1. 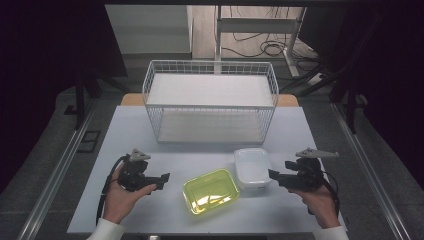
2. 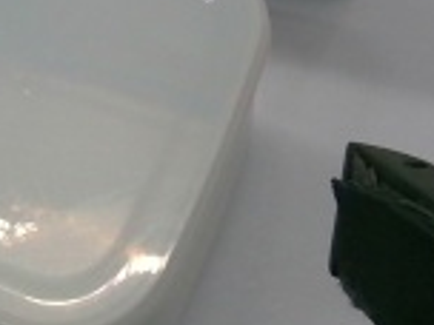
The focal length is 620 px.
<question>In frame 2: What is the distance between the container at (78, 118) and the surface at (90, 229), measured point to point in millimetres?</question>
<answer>33</answer>
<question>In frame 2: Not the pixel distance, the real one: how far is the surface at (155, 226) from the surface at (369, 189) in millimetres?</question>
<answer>67</answer>
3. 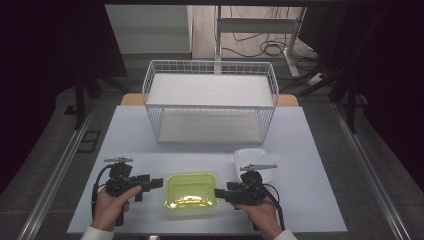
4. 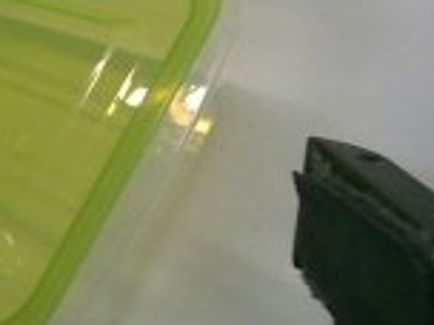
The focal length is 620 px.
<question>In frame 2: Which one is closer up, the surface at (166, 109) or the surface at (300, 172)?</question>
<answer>surface at (166, 109)</answer>
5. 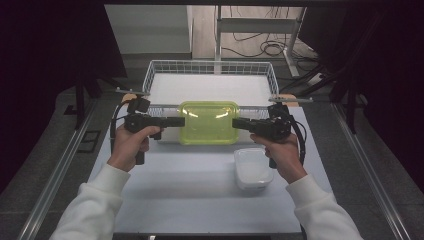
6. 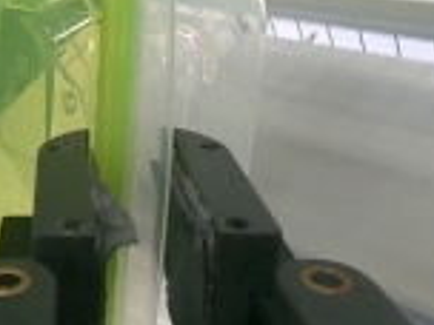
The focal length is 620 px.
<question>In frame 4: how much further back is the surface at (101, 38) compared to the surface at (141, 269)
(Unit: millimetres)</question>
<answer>34</answer>
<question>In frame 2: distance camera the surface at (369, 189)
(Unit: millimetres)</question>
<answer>97</answer>
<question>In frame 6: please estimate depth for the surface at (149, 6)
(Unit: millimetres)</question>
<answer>90</answer>
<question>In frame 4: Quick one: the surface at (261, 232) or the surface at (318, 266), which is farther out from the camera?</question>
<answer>surface at (261, 232)</answer>
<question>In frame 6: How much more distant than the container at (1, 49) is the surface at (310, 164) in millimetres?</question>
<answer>245</answer>
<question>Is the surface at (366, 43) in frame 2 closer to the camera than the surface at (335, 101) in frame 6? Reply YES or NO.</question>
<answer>YES.</answer>
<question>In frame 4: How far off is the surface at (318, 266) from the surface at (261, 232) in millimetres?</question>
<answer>62</answer>
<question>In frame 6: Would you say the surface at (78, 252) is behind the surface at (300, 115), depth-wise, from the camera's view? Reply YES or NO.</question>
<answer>NO.</answer>
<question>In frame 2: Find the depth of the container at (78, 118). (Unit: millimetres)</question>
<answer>166</answer>
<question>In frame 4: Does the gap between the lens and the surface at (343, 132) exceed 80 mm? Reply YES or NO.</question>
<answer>YES.</answer>
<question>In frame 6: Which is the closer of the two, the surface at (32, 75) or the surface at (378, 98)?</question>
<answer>surface at (32, 75)</answer>
